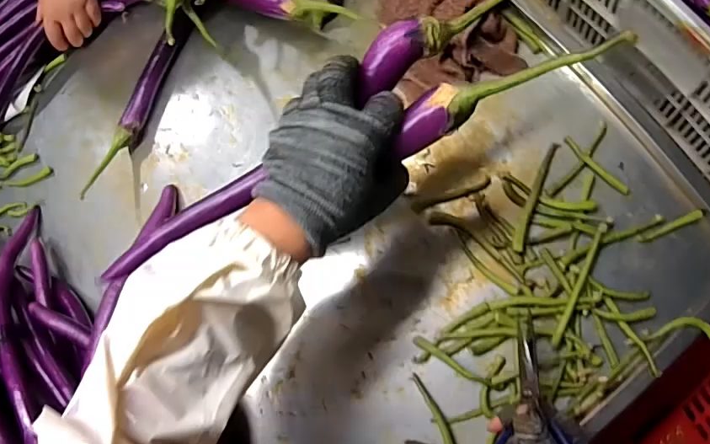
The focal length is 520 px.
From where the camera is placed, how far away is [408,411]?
45.7 cm

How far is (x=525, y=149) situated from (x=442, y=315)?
0.597 feet

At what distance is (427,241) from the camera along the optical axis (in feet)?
1.612

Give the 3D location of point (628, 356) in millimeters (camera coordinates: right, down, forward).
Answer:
(252, 125, 421)

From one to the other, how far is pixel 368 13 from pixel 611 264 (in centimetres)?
37.5

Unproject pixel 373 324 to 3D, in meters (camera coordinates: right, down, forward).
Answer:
(0.016, 0.097, 0.485)

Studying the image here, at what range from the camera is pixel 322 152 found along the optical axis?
1.056ft

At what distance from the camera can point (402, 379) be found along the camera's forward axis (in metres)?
0.464

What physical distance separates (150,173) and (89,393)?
1.085 feet

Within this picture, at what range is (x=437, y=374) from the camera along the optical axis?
1.510ft

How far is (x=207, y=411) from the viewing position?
1.000ft

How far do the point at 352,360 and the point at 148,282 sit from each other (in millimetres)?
231

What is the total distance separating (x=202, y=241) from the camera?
325mm

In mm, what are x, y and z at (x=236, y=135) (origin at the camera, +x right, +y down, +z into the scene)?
(-132, -96, 561)

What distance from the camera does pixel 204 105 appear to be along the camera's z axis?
1.903 feet

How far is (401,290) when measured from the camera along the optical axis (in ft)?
1.604

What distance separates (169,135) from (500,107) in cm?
37.5
